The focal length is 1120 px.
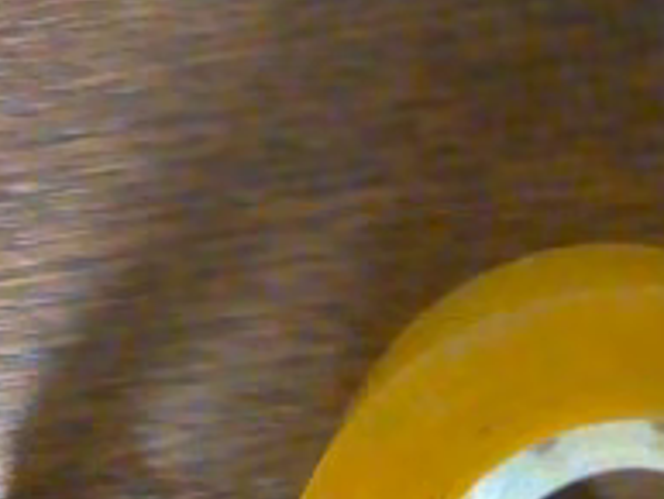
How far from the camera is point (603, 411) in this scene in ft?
0.23

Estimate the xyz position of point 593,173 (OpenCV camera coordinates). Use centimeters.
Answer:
(2.3, -0.7, 9.5)

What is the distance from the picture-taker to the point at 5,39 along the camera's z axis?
0.10m

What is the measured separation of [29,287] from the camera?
104mm

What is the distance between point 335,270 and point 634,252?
2.6cm

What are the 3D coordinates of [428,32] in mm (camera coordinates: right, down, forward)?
(8, -19, 95)

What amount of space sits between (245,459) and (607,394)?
42 millimetres

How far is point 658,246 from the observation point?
0.310ft

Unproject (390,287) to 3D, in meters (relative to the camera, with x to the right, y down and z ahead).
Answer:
(0.005, 0.003, 0.099)

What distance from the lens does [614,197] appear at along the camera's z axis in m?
0.10

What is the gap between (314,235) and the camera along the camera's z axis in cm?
9.9

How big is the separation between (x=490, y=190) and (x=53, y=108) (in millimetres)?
39

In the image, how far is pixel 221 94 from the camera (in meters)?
0.10

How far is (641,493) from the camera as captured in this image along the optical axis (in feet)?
0.32

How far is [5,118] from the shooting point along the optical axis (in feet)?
0.33
